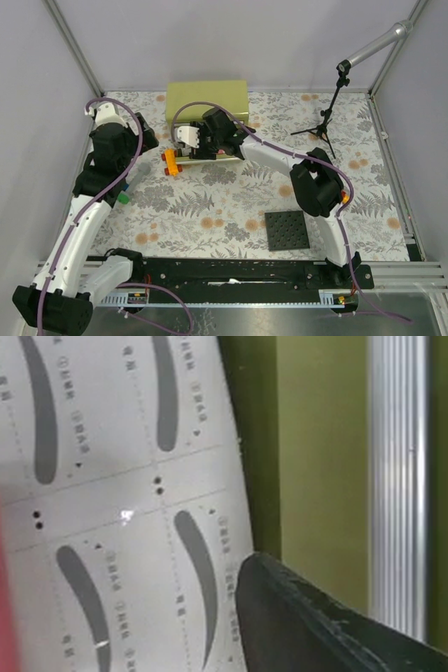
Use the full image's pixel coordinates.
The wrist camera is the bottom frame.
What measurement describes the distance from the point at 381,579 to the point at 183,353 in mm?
88

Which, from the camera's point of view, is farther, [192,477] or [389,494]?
[192,477]

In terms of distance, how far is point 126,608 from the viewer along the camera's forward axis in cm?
21.2

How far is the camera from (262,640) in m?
0.13

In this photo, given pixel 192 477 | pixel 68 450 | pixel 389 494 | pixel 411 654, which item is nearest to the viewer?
pixel 411 654

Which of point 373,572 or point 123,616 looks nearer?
point 373,572

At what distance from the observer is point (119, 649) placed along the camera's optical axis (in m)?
0.21

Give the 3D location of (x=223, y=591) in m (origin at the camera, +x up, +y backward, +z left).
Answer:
(-0.027, -0.231, 0.001)

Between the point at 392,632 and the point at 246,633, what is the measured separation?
43 mm

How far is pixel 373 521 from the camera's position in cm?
16.3

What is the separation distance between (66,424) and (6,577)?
4.7 centimetres

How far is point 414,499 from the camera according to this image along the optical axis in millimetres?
152

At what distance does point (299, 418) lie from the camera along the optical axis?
0.625 feet

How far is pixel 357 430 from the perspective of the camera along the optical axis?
170mm

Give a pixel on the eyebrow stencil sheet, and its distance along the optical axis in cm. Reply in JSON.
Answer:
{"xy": [104, 489], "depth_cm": 20.5}

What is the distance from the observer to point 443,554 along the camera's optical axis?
0.494ft

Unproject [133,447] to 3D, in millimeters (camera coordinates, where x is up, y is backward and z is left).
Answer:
(16, -211, 27)
